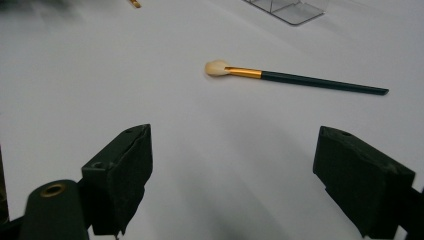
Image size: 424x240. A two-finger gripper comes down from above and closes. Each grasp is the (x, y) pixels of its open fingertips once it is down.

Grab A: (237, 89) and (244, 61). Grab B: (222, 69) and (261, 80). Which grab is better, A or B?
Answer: A

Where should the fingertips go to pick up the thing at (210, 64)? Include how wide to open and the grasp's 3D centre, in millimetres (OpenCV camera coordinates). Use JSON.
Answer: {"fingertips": [[239, 86], [247, 64]], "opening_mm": 34, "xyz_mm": [30, -44, 211]}

